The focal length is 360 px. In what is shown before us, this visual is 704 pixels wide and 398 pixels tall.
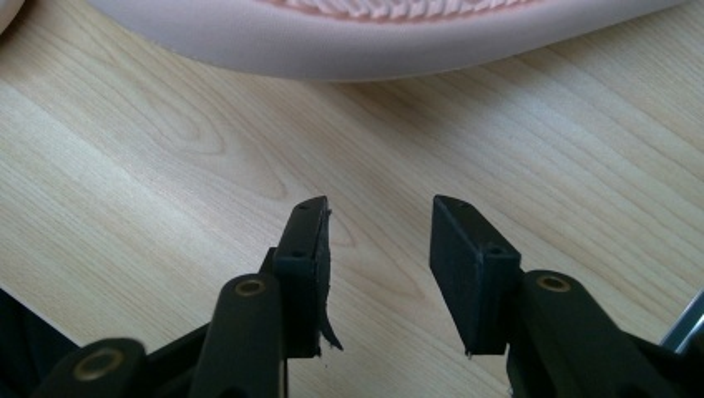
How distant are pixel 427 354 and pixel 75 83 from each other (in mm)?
212

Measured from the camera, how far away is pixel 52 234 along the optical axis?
0.173m

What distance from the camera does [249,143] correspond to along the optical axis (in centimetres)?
17.0

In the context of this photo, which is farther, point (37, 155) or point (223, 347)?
point (37, 155)

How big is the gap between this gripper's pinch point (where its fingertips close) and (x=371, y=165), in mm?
62

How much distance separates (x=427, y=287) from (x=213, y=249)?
10.3 cm

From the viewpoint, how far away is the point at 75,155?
17.2 cm

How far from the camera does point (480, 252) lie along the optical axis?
0.074 metres

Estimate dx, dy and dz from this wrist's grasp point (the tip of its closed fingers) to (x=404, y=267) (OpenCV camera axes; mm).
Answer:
(16, 24, 57)

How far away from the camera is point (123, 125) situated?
0.171 metres

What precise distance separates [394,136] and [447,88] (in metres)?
0.033

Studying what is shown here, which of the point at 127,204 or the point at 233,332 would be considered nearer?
the point at 233,332

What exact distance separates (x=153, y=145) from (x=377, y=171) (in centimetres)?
10.8

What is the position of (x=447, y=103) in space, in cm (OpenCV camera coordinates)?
(4.5, -4.5, 16.8)

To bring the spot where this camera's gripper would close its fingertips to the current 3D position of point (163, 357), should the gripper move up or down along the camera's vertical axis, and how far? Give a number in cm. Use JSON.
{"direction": "down", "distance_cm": 1.9}

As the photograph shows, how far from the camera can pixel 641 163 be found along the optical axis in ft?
0.545

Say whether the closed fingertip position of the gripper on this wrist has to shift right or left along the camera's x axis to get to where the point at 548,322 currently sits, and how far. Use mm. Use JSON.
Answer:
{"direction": "right", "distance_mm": 24}

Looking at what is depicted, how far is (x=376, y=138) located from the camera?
169mm

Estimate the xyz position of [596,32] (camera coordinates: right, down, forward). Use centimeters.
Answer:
(11.4, -7.8, 16.5)

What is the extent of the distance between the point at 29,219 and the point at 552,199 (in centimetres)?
25.0

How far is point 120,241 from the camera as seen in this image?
0.172 metres

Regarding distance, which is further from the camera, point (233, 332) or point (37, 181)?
point (37, 181)

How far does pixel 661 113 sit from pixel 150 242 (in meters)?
0.248

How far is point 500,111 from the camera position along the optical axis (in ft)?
0.549

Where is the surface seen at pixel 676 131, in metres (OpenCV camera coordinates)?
(0.151, -0.032, 0.165)
